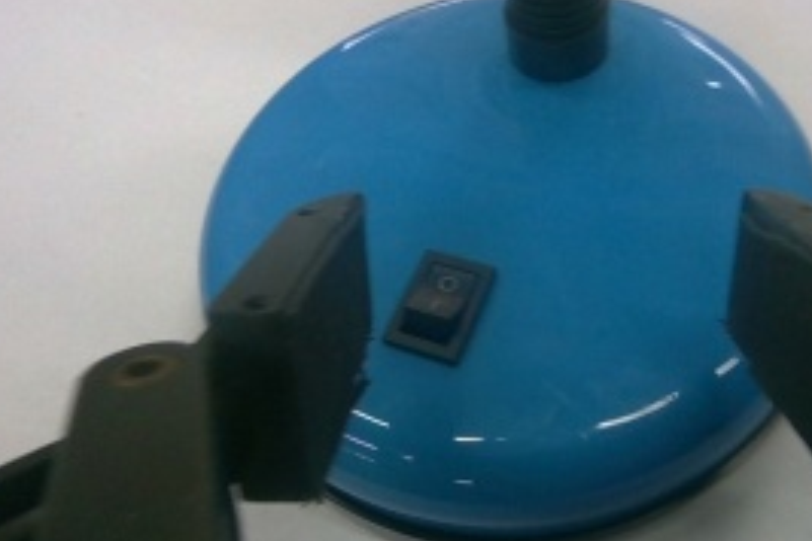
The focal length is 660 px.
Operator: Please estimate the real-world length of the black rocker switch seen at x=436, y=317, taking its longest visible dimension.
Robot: I'd say 0.8 inches.
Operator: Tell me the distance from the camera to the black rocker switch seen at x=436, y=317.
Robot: Roughly 4.7 inches from the viewpoint.
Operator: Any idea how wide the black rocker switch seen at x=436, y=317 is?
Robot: Around 0.5 inches across.
